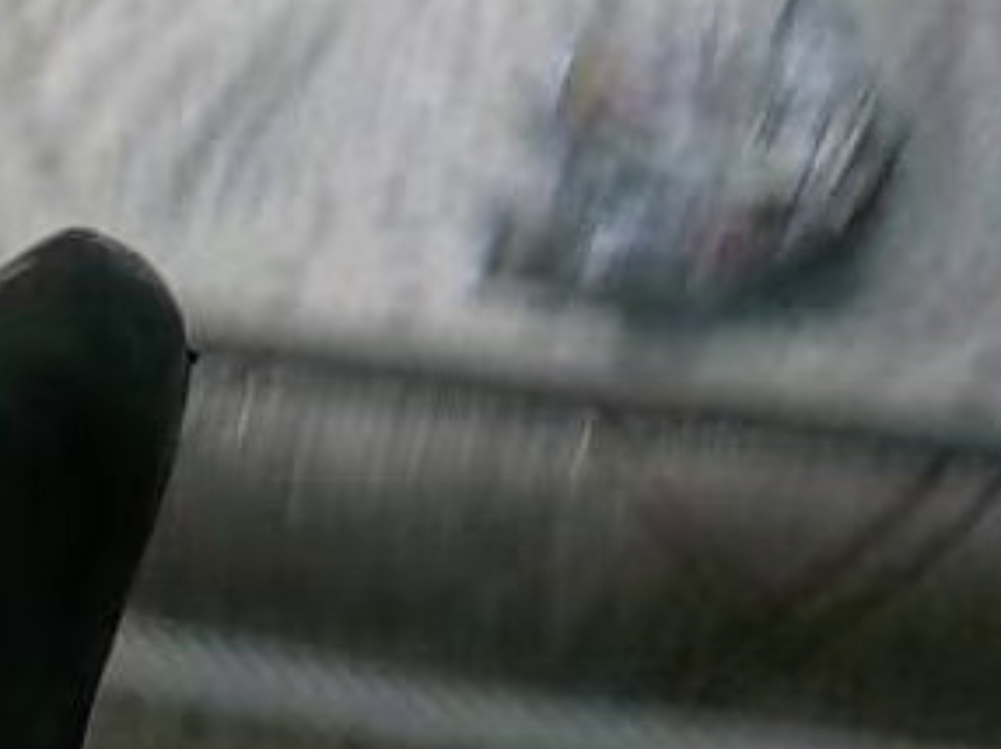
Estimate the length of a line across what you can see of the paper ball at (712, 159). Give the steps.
True span ≈ 7.6 cm
Endpoints: (486, 220), (888, 112)
Apparent span = √((888 - 486)² + (220 - 112)²) = 416 px
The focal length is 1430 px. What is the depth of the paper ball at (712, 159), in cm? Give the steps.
Depth = focal length × true span / apparent span = 1430 × 7.6 / 416 = 26.1 cm
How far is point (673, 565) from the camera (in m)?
0.203
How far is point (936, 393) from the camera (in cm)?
21.4
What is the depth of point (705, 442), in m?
0.214
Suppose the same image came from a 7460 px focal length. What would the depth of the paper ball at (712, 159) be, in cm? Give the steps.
Depth = focal length × true span / apparent span = 7460 × 7.6 / 416 = 136.3 cm
